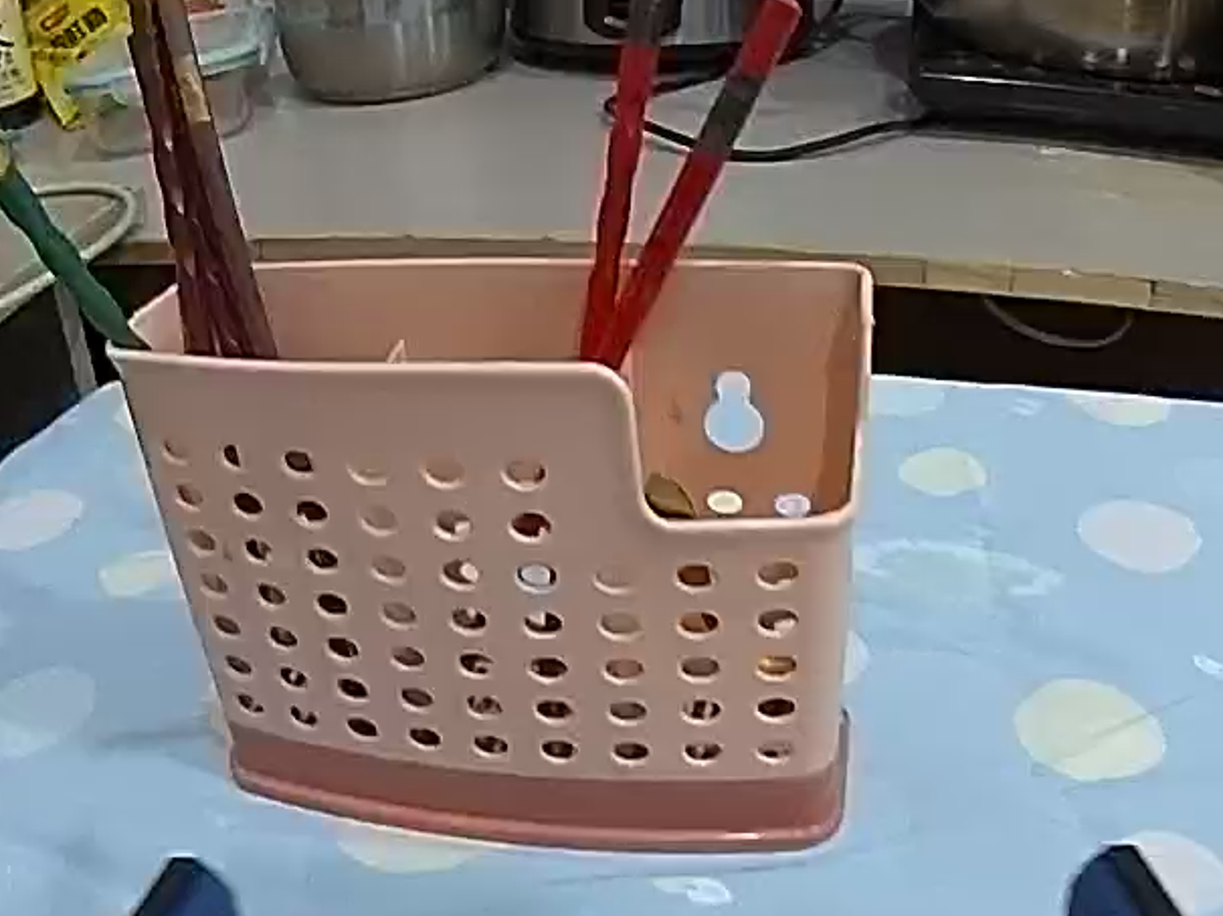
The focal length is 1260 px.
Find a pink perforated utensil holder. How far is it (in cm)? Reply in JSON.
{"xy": [534, 575], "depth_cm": 29.9}
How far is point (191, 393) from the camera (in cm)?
28.7
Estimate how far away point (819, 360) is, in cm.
32.0
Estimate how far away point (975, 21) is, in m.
0.763
